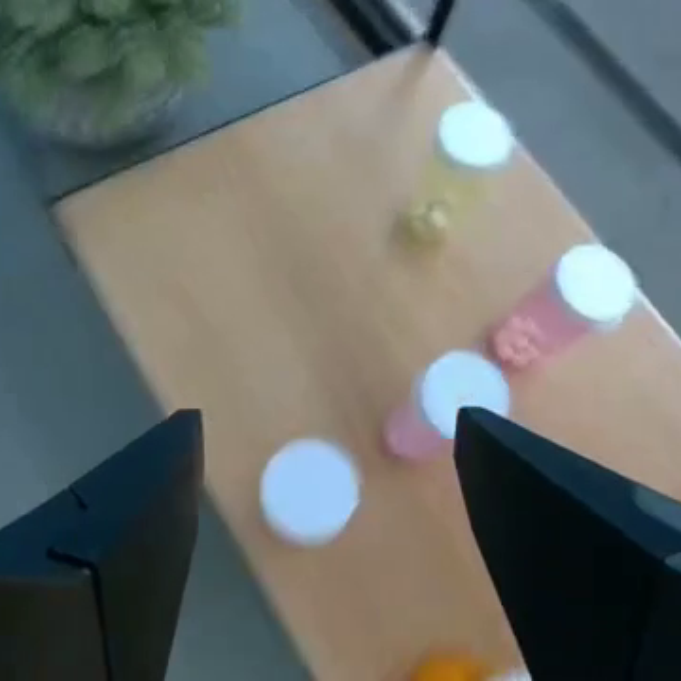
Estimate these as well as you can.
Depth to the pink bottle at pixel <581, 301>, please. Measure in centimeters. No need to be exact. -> 19 centimeters, roughly.
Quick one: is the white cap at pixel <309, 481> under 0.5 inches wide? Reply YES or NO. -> NO
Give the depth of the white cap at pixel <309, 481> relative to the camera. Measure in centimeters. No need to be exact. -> 16 centimeters, roughly.
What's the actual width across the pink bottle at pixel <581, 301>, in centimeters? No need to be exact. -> My estimate is 2 centimeters.
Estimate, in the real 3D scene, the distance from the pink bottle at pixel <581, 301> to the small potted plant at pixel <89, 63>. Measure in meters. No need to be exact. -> Roughly 0.19 meters.
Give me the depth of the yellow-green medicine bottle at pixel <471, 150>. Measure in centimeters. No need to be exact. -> 21 centimeters or so.
